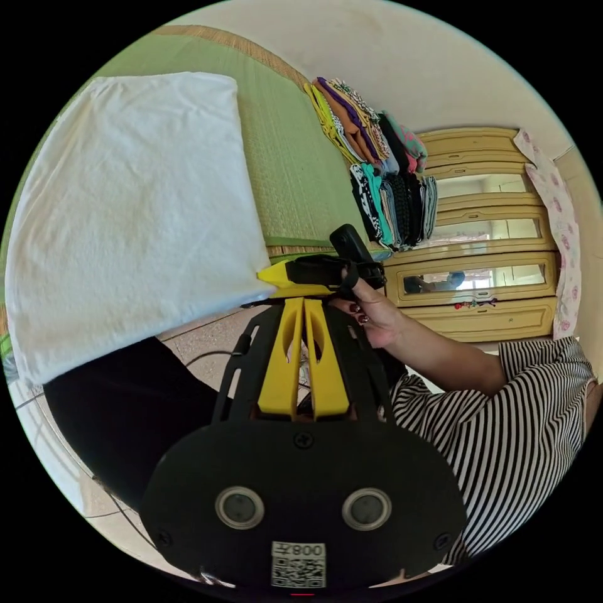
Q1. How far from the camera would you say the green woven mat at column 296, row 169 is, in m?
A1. 0.332 meters

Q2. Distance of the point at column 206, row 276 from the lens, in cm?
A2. 16.2 centimeters

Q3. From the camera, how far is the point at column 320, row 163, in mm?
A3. 442 millimeters

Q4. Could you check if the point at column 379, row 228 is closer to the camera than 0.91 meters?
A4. Yes

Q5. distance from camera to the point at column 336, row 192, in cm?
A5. 51.4 centimeters

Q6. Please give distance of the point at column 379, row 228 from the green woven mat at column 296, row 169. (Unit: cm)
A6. 52.5 centimeters

